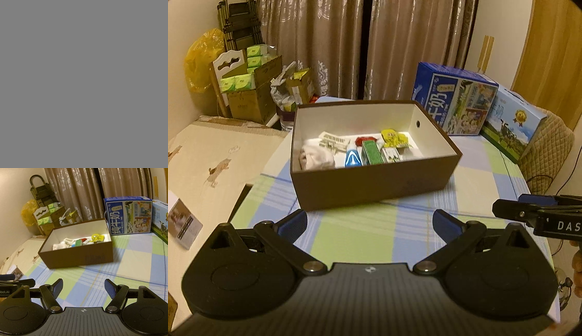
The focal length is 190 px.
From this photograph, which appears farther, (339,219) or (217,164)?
(217,164)

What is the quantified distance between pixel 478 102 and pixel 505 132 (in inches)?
6.05

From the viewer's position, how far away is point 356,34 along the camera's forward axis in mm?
1248

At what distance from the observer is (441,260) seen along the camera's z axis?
0.207 ft

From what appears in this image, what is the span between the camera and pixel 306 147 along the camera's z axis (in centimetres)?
42.9

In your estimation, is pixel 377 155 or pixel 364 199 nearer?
pixel 364 199

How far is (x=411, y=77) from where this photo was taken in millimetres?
1459

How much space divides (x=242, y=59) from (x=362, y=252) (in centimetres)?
158.2

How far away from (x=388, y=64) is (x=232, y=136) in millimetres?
1270

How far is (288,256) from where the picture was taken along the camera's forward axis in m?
0.064

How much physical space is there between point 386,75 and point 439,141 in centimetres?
124.6

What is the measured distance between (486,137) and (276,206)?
0.734 meters

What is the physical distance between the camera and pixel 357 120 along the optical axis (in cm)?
53.9

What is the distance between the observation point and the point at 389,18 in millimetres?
1157

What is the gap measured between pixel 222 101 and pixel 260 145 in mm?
570

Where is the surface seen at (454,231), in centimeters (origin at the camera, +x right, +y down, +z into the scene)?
(4.9, 3.9, 10.0)

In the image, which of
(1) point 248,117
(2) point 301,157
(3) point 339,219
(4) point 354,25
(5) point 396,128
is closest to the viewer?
(3) point 339,219

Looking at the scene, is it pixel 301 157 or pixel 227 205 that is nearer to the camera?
pixel 301 157

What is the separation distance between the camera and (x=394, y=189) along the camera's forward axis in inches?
15.48

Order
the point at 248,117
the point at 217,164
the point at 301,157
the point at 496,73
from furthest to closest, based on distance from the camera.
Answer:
the point at 248,117 → the point at 217,164 → the point at 496,73 → the point at 301,157

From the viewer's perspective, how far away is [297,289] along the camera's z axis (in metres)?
0.047

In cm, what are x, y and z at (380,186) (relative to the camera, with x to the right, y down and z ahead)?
(1.8, 4.3, 37.4)

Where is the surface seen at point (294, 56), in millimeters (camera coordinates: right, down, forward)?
(-696, -989, 1472)
